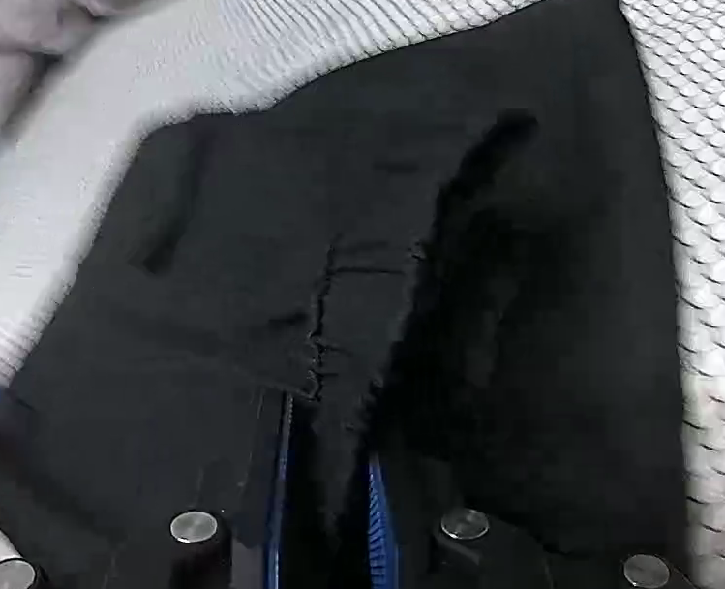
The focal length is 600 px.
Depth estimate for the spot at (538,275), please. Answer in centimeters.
Close to 17.1 cm.

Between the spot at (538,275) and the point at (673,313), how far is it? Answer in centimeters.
Best guess: 4.3 cm.

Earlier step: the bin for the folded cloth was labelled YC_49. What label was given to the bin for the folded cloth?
The bin for the folded cloth was labelled YC_49.

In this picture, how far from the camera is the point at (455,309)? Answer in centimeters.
Estimated at 16.5 cm.

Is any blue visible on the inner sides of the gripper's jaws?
Yes, there is blue along the inner sides of the jaws.

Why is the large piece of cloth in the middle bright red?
The large piece of cloth is not red; it is black or very dark.

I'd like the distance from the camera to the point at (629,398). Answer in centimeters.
Close to 14.4 cm.

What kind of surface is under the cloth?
A white, textured surface

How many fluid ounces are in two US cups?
There are 16 US fluid ounces in two US cups.

